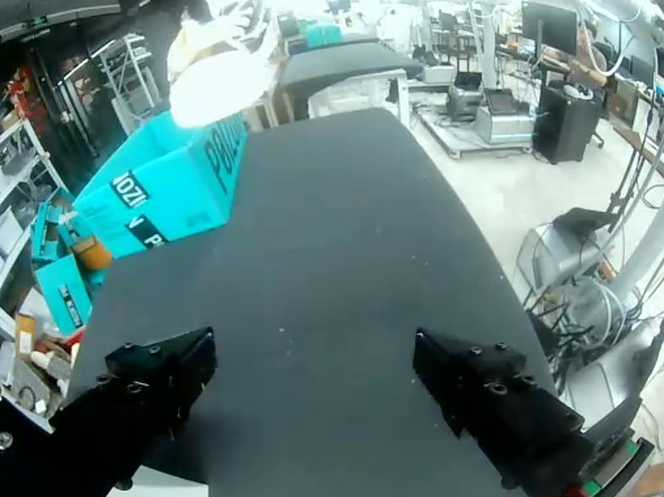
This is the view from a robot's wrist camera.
camera depth of the shoebox at (168, 194) (cm)	37.9
depth at pixel (377, 455) (cm)	20.0
pixel (426, 238) ↔ the shoebox at (168, 194) distance (cm)	39.4
Distance (pixel (417, 408), pixel (358, 314)) (cm)	12.5
pixel (101, 222) camera distance (cm)	37.9
depth to pixel (520, 73) (cm)	271.0
distance pixel (101, 222) to pixel (377, 455) (cm)	55.3
range delta pixel (426, 238) minus pixel (417, 408) (cm)	13.7
